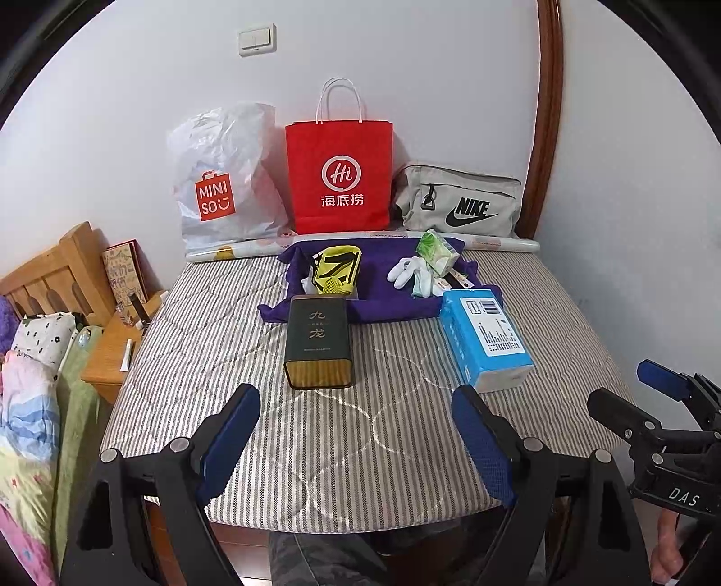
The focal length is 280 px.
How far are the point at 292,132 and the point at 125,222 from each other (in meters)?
0.62

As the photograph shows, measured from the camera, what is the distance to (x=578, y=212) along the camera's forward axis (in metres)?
0.55

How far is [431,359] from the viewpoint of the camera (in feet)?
1.28

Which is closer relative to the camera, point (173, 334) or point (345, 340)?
point (345, 340)

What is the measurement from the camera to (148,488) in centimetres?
5.5

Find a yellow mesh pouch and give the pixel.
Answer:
[338, 270]

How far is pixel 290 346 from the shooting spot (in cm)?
32.4

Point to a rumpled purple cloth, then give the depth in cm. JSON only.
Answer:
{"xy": [383, 288], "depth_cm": 49.9}

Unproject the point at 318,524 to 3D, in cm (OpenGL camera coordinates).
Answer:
(-3.9, -22.0, -22.5)

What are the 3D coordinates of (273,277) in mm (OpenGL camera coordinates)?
(-164, 69, -531)

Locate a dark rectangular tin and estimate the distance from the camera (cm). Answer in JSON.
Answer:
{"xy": [319, 342], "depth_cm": 32.8}

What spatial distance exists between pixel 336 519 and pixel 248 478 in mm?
109

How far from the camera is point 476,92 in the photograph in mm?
515

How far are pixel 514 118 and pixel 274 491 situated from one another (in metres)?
0.99

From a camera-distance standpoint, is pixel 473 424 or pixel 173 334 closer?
pixel 473 424

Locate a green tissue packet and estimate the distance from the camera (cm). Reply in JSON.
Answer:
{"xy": [435, 248], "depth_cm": 47.1}

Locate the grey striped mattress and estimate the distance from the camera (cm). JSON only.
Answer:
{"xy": [360, 432], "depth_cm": 30.8}

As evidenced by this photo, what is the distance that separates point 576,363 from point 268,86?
2.870 feet

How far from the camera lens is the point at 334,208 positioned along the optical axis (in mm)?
608

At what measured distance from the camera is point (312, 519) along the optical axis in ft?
0.75

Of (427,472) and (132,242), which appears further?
(132,242)

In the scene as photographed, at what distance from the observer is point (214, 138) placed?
431 millimetres
